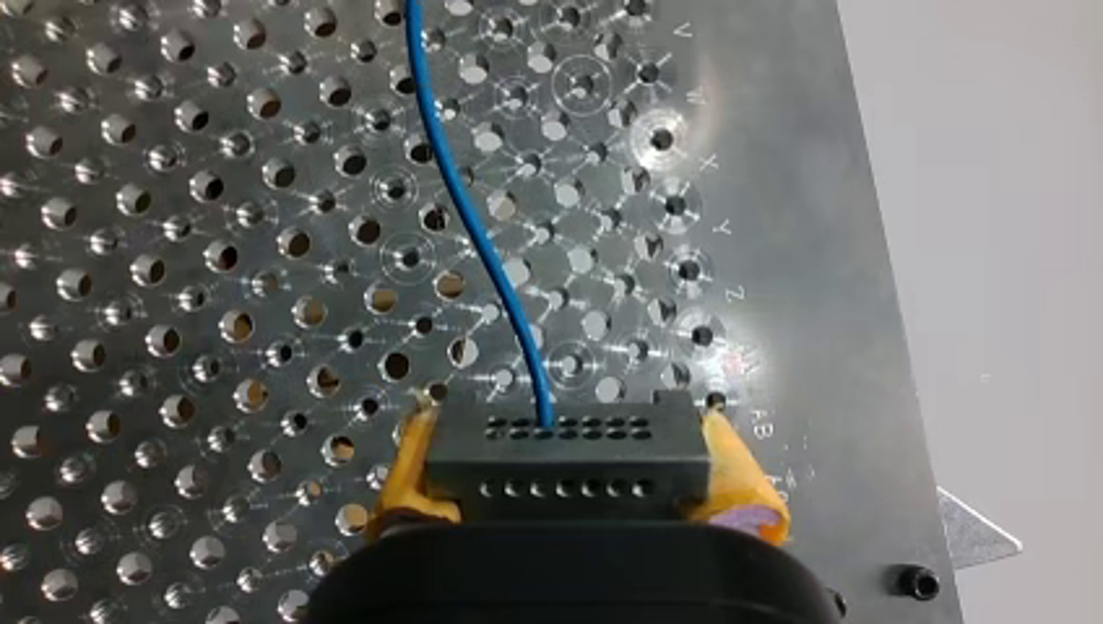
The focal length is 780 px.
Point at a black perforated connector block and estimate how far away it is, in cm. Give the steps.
Pixel: (610, 466)
Opposite edges: (430, 456), (706, 456)
Apparent size = 706 - 430 = 276 px
Actual size ≈ 3.6 cm
Distance from the camera = focal length × actual size / apparent size = 780 × 3.6 / 276 = 10.2 cm
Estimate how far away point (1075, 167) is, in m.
0.253
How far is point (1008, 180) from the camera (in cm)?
25.1
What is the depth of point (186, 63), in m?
0.220
